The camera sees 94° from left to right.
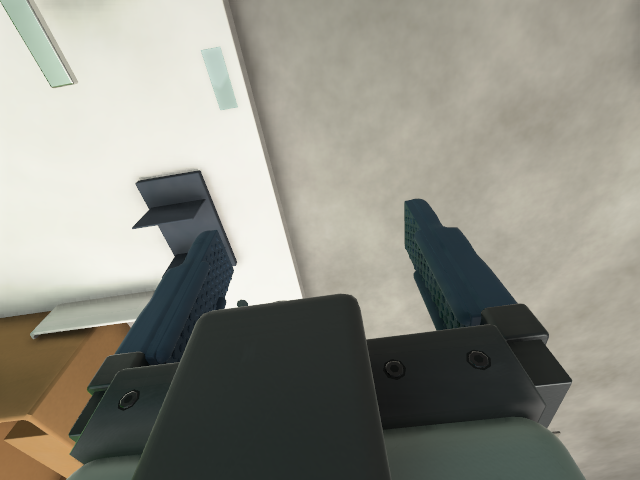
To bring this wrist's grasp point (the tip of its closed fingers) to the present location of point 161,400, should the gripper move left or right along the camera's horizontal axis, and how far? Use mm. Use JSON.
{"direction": "left", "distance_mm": 32}

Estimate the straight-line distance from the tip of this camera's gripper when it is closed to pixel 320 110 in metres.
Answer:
0.342

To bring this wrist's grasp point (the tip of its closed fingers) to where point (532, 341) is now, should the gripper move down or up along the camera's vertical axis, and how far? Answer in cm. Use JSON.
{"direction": "down", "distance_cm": 2.7}

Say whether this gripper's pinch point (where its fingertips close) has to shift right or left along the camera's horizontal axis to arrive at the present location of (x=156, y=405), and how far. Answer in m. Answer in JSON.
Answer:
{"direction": "left", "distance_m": 0.033}

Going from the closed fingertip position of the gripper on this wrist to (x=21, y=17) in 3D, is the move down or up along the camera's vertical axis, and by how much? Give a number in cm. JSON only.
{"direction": "up", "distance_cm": 19.1}

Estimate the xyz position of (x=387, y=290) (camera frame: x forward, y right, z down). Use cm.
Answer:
(64.9, 14.6, 11.0)

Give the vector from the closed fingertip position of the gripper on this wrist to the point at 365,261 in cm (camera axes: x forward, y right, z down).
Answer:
(44.4, 9.5, 4.5)

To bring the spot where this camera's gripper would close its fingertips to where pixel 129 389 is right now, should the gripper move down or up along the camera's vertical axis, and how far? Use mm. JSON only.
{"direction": "down", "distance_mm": 37}

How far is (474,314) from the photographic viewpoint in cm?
8.5

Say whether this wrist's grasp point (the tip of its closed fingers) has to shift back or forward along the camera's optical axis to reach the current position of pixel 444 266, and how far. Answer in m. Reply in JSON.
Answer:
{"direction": "back", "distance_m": 0.055}

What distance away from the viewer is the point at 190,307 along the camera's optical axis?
112 millimetres

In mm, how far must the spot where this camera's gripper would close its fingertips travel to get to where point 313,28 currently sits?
356

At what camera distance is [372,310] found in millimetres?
682

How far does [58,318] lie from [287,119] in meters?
0.556

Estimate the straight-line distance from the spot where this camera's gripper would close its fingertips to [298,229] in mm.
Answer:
400

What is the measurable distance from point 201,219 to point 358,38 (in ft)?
1.144

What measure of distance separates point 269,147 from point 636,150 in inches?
23.55

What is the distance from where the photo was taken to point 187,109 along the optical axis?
15.93 inches

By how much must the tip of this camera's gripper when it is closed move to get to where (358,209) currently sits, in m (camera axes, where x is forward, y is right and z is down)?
(0.378, 0.073, -0.053)

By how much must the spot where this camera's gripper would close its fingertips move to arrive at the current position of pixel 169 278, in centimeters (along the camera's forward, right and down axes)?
(-3.5, -5.8, 1.7)
